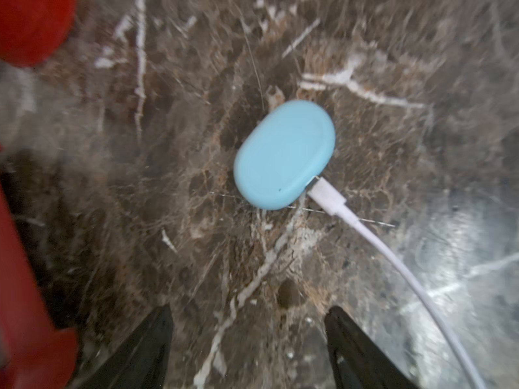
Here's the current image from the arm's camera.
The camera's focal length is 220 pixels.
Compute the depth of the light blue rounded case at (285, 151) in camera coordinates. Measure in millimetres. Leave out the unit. 109
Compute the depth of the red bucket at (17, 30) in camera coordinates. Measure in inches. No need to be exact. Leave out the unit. 6
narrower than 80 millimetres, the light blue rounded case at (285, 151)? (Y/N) Y.
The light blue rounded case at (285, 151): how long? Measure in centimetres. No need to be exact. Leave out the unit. 6
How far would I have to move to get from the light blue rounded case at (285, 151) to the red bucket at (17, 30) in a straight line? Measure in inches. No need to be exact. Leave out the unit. 8
